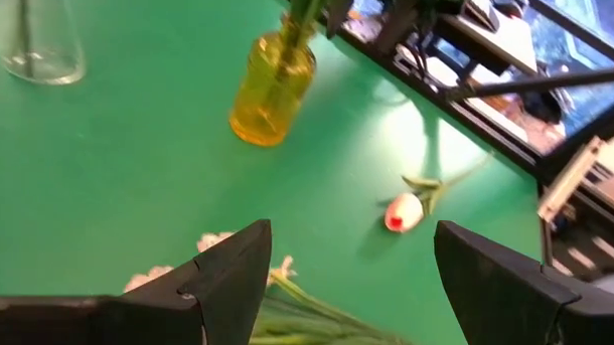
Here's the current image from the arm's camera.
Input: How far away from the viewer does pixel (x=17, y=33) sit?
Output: About 0.273 metres.
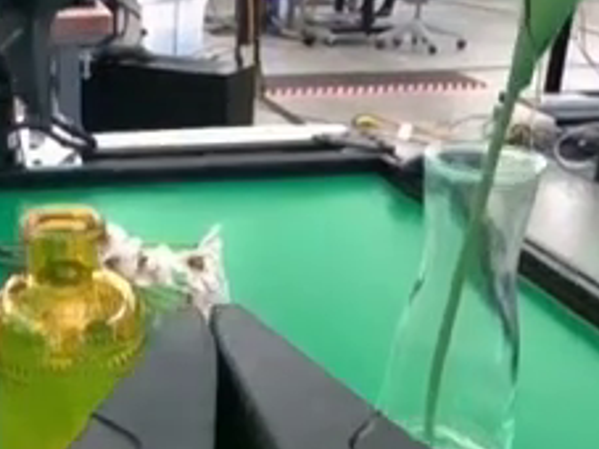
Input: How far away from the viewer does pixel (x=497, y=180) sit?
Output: About 0.361 metres.
